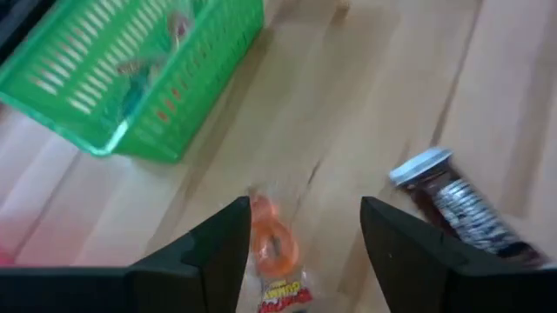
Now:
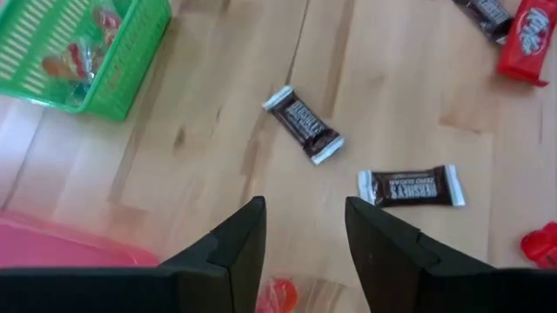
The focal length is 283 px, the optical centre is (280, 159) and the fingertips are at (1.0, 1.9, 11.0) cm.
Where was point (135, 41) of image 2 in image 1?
[208, 54]
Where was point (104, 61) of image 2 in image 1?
[158, 81]
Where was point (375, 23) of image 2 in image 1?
out of view
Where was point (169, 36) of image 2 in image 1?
[255, 53]
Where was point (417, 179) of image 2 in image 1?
out of view
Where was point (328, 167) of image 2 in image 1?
out of view
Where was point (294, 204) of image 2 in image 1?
out of view
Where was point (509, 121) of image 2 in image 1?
out of view
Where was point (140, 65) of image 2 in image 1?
[210, 88]
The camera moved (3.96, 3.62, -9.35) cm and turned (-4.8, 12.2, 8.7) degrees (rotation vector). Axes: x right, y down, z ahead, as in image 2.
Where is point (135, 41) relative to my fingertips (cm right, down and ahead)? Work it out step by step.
Match in image 1: (208, 54)
Lens distortion: small, but there's too little parallax to triangulate reliably
Estimated depth ≈ 23.7 cm
Right of the camera ≈ -12.4 cm
Down from the camera ≈ -10.0 cm
Offset = (right, down, depth) - fingertips = (-12.4, -10.0, 23.7) - (1.0, 1.9, 11.0) = (-13.4, -11.9, 12.7) cm
Between the fingers? no
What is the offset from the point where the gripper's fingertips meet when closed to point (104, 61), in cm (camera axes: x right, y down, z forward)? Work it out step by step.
Match in image 1: (158, 81)
Lens distortion: small
Corrected for the turn = (158, 81) rotated by (4.8, -12.2, -8.7) degrees = (59, 70)
Shift in x = 59 - 104 = -45 px
Pixels from centre = 59 - 280 = -221 px
Depth = (focal length · move right - pixels from centre · move ahead) / shift = (283 · 3.96 - (-221) · (-9.35)) / (-45) = (1120.68 - 2066.35) / (-45) = -945.67 / (-45) = 21.0 cm
Right of the camera ≈ -13.2 cm
Down from the camera ≈ -7.4 cm
Offset = (right, down, depth) - fingertips = (-13.2, -7.4, 21.0) - (1.0, 1.9, 11.0) = (-14.2, -9.3, 10.0) cm
Between the fingers? no
